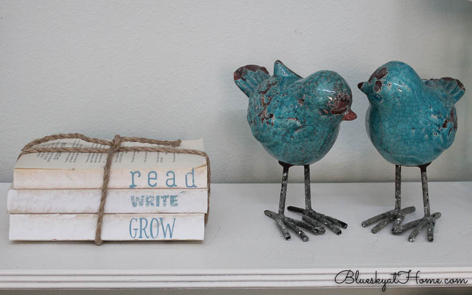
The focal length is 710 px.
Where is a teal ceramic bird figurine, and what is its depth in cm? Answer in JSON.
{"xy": [295, 129], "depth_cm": 65.5}
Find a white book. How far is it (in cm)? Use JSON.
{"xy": [111, 203], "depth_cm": 65.3}
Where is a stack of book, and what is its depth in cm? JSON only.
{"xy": [127, 202], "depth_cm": 65.4}
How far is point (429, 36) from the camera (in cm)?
81.8
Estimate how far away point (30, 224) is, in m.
0.650
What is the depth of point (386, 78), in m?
0.653
